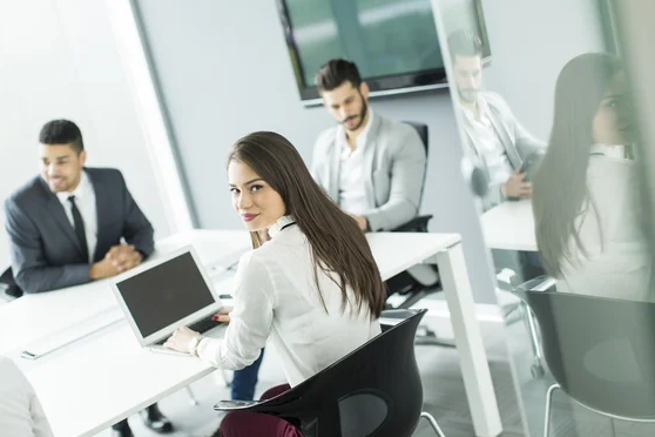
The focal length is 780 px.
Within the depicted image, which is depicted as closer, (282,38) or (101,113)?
(282,38)

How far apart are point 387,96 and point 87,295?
1.76 metres

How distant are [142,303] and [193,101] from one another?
3020mm

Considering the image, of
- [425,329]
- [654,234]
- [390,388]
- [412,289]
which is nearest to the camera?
[654,234]

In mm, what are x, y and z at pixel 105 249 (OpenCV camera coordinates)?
(-981, 137, 3433)

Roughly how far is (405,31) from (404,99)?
33 cm

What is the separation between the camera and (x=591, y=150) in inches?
17.8

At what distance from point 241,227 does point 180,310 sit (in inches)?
113

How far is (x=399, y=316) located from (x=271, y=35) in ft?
8.73

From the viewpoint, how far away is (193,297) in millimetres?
2415

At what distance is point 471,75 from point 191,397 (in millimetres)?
3351

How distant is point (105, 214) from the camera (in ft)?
11.2

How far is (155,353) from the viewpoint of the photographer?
223 centimetres

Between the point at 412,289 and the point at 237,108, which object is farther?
the point at 237,108

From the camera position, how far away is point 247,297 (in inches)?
74.3

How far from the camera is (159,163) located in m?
5.48

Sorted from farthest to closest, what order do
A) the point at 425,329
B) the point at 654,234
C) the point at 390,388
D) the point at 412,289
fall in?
the point at 425,329 → the point at 412,289 → the point at 390,388 → the point at 654,234

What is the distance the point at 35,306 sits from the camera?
2.98 meters

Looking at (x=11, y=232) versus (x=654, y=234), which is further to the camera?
(x=11, y=232)

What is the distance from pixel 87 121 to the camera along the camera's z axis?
16.9 ft

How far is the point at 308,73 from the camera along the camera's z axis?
13.9ft

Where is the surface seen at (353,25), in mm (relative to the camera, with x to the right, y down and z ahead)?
(133, -970, 3916)

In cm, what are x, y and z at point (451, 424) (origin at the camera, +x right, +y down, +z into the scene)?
(46, 77, 291)
